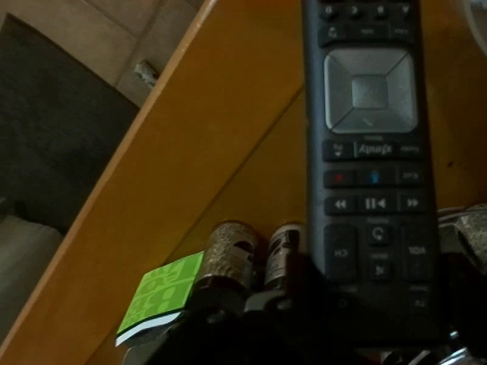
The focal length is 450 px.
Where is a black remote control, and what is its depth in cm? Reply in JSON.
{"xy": [372, 202], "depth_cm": 16.0}
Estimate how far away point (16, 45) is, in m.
1.16
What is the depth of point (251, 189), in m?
0.38
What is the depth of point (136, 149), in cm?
36.1
